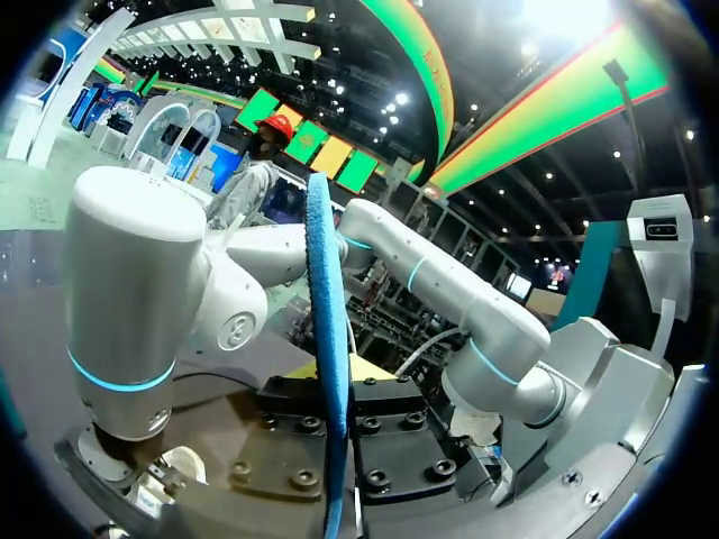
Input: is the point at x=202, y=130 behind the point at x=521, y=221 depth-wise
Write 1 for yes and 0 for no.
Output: 0
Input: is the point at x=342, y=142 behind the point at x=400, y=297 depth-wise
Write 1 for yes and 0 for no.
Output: 1
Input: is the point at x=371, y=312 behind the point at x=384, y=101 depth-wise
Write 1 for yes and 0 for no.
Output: 0
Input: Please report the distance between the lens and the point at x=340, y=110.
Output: Around 20.9 ft.
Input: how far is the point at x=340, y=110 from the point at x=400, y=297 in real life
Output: Estimated: 21.9 ft.
